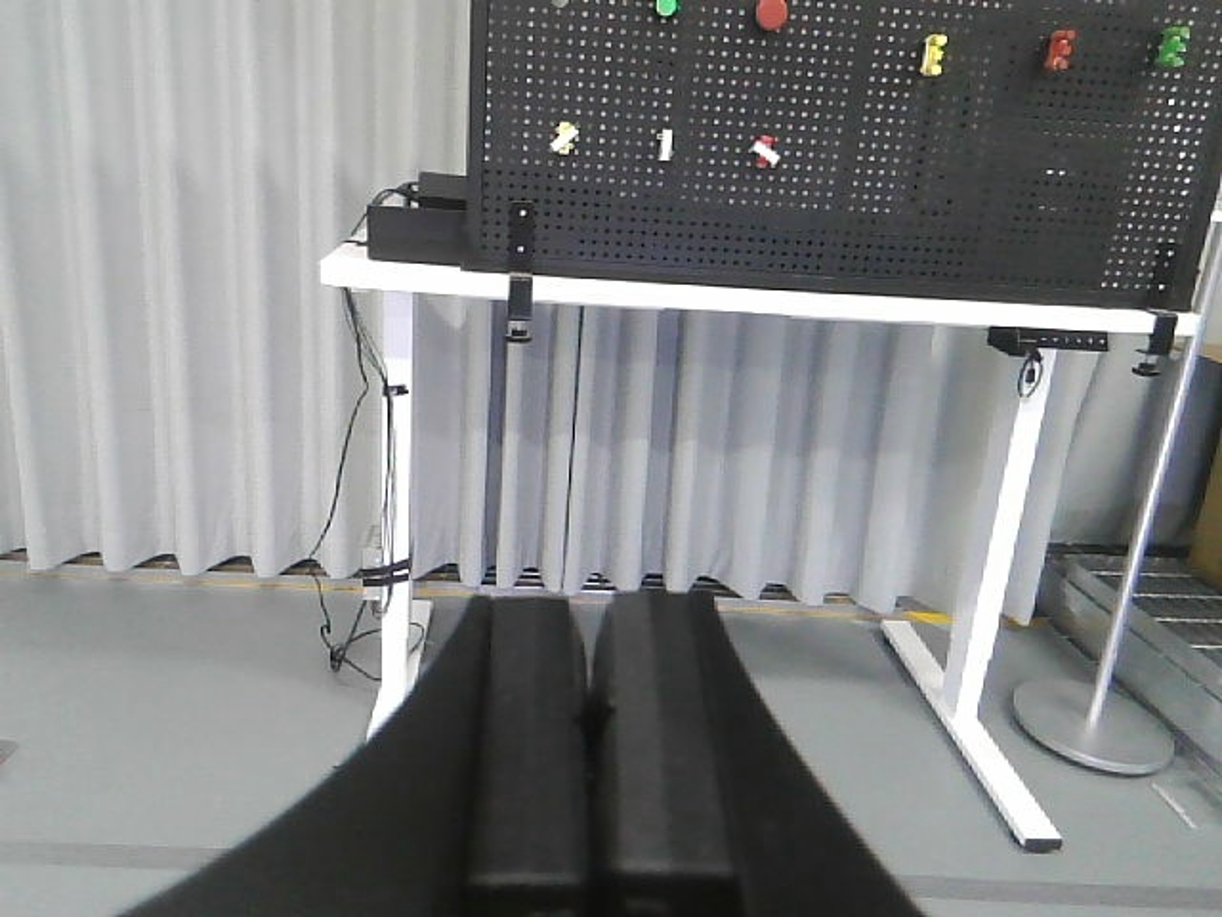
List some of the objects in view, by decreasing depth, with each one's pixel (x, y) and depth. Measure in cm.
- white curtain: [178, 375]; 193.8 cm
- round metal stand: [1125, 738]; 175.7 cm
- black clamp: [1163, 335]; 128.4 cm
- black box: [436, 235]; 124.7 cm
- black pegboard: [986, 149]; 121.8 cm
- black clamp: [522, 213]; 120.8 cm
- red push pin: [764, 148]; 119.6 cm
- yellow push pin: [566, 134]; 117.7 cm
- yellow push pin: [936, 44]; 115.6 cm
- red push pin: [1060, 42]; 115.3 cm
- green push pin: [1173, 48]; 115.3 cm

